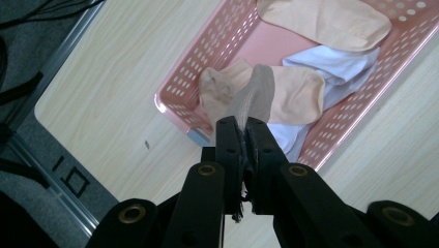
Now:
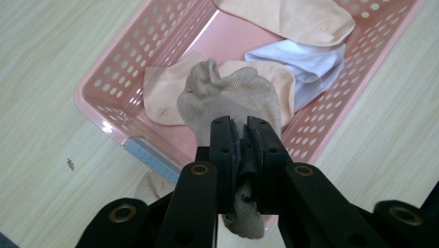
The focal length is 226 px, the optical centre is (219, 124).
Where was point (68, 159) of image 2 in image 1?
[145, 141]
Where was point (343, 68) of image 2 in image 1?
[373, 71]
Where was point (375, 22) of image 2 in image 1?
[411, 26]
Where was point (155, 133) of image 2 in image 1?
[208, 124]
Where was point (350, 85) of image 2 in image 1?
[373, 89]
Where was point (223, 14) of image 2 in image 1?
[265, 25]
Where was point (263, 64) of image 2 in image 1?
[297, 69]
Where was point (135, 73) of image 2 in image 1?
[193, 78]
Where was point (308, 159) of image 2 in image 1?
[326, 152]
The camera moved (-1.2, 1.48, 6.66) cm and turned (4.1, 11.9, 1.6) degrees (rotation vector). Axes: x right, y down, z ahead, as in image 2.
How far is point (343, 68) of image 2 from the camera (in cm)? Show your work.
Same point in image 1: (373, 71)
Lens distortion: small
With the camera's turn undone = (373, 71) rotated by (-4.1, -11.9, -1.6) degrees = (309, 89)
Disparity in x = 309 − 343 = -34 px
Pixels from centre = 309 − 219 = 90 px
Depth = (focal length × move right − pixels from centre × move ahead) / disparity = (226 × (-1.2) − 90 × 6.66) / (-34) = (-271.2 − 599.4) / (-34) = -870.6 / (-34) = 25.6 cm
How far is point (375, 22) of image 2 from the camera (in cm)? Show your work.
Same point in image 1: (411, 26)
Lens distortion: small
With the camera's turn undone = (411, 26) rotated by (-4.1, -11.9, -1.6) degrees = (336, 52)
Disparity in x = 336 − 375 = -39 px
Pixels from centre = 336 − 219 = 117 px
Depth = (focal length × move right − pixels from centre × move ahead) / disparity = (226 × (-1.2) − 117 × 6.66) / (-39) = (-271.2 − 779.22) / (-39) = -1050.42 / (-39) = 26.9 cm
